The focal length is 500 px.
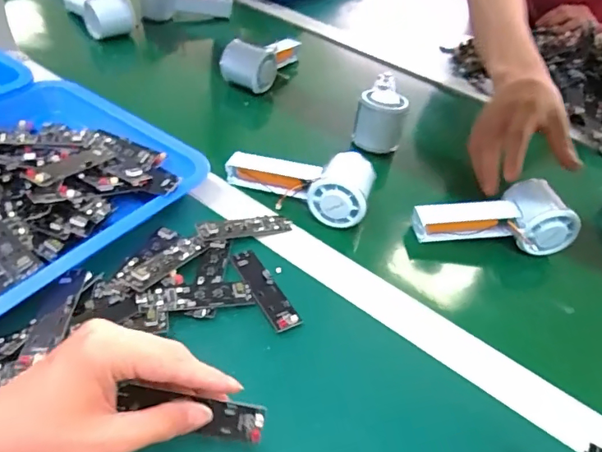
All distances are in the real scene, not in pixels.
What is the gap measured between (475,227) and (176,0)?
0.629 metres

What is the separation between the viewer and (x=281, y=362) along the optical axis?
380mm

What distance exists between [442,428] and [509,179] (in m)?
0.268

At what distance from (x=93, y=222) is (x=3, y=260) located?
0.079m

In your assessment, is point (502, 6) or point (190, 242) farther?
point (502, 6)

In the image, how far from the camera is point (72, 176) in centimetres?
44.0

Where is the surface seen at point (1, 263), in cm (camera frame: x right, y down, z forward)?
(-22.4, 2.8, 36.5)

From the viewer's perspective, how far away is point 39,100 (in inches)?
21.82

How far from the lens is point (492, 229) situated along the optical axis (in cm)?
50.4

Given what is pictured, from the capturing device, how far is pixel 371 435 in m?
0.348

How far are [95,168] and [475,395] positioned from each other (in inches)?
15.05

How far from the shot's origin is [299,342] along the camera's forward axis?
395 millimetres

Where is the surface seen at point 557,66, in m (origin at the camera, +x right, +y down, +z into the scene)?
(0.376, -0.235, 0.742)

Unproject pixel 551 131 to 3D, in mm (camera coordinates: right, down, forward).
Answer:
(267, -101, 539)

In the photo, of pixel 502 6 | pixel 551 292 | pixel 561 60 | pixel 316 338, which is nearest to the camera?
pixel 316 338

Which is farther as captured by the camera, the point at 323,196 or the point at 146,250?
the point at 323,196

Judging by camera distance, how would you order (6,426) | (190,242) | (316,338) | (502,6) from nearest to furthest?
(6,426) → (316,338) → (190,242) → (502,6)

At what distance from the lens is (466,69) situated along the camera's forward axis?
78.6cm

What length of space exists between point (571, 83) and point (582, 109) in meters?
0.045

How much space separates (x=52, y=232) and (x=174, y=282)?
11.2 centimetres

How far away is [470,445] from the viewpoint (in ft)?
1.152

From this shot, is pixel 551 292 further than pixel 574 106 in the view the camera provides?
No

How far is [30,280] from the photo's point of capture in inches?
14.27
